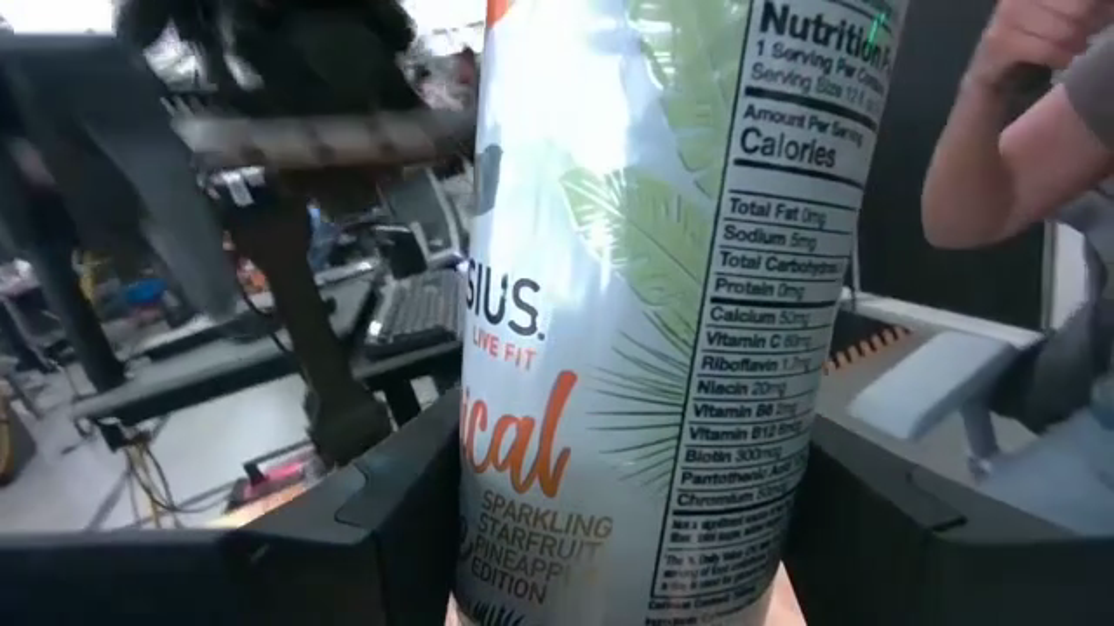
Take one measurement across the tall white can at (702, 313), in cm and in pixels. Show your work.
Real size ~ 4.9 cm
Endpoints: (466, 297), (834, 323)
Size in pixels = sqrt((834 - 466)**2 + (323 - 297)**2) = 369 px
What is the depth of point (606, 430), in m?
0.068
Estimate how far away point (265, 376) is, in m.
0.922
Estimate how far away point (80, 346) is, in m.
0.896
